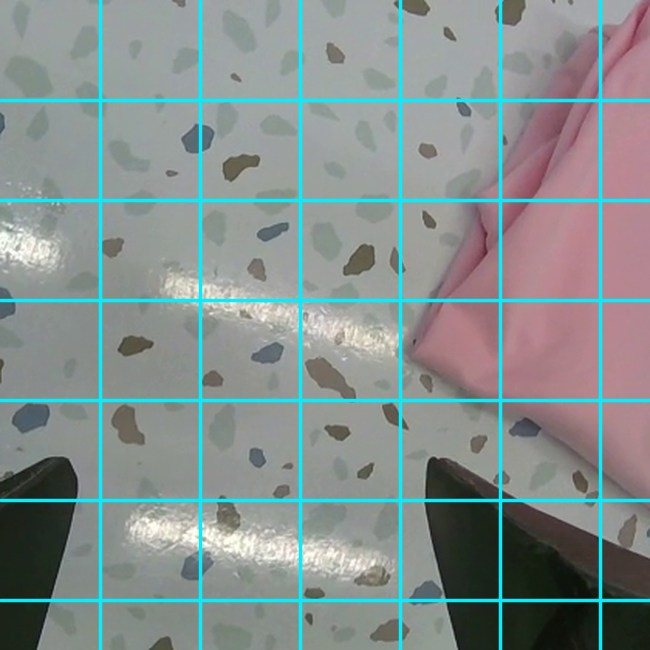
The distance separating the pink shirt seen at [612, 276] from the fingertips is 24.6 centimeters.
